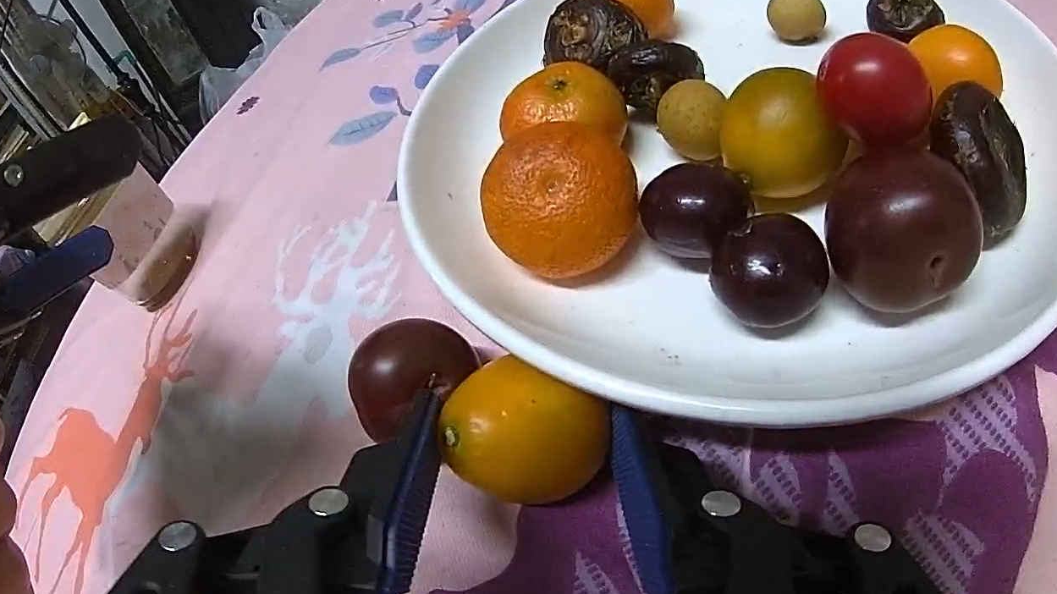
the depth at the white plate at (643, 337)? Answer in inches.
I'd say 5.2 in.
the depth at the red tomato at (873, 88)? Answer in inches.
I'd say 3.8 in.
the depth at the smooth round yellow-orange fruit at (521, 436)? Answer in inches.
I'd say 4.2 in.
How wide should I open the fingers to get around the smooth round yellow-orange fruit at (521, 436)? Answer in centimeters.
It's about 3.8 cm across.
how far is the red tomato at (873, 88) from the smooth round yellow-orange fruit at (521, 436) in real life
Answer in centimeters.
Around 11.2 cm.
